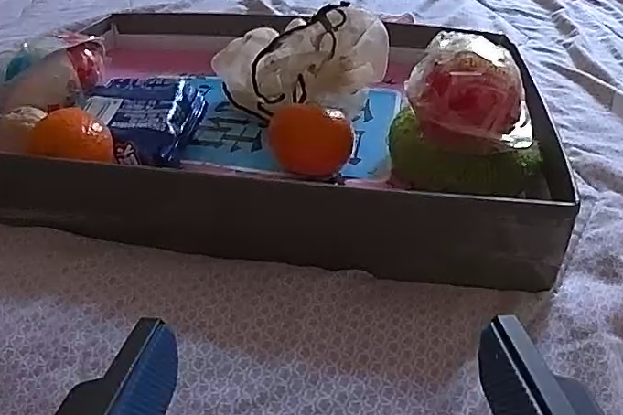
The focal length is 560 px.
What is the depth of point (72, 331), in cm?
16.6
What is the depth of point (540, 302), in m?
0.191
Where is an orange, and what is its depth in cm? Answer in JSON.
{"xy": [309, 137], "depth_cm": 23.9}
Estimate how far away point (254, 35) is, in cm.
26.0
